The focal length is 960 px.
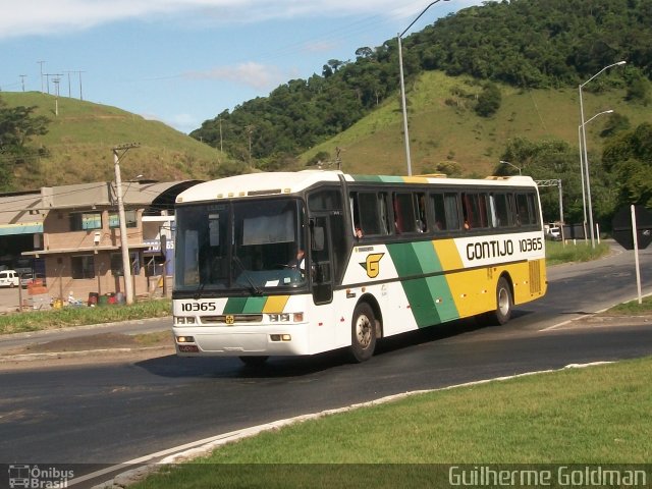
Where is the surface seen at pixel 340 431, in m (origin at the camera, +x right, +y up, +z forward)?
(0.14, -1.75, 9.01)

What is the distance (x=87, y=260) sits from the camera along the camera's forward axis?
203ft

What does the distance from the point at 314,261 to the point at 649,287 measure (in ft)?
57.0

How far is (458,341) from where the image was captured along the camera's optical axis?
18.7 m

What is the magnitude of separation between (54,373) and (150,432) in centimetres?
792

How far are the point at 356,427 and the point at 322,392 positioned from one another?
3851mm

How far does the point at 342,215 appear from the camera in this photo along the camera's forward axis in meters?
15.8

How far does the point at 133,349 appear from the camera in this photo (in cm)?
2105

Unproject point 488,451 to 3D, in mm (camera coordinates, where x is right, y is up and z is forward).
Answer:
(1246, -1590, 7379)

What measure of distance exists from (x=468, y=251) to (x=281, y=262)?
6.36m

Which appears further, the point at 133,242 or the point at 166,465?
the point at 133,242

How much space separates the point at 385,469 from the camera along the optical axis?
7.16 metres

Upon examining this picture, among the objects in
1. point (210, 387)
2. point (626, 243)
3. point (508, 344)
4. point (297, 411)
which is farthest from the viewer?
point (626, 243)

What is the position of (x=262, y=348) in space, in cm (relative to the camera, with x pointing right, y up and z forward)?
(-96, -158, 1455)

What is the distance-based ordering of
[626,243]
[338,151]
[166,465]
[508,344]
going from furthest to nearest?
1. [338,151]
2. [626,243]
3. [508,344]
4. [166,465]

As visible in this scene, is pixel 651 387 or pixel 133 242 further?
pixel 133 242

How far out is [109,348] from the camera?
69.7 ft

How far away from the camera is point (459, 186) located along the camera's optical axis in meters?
19.9

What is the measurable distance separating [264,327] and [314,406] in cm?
289

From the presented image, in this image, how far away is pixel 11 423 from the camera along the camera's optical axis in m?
12.0

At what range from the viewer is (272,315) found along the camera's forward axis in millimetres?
14461

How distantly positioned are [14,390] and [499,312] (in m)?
10.6

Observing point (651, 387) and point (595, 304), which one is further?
point (595, 304)
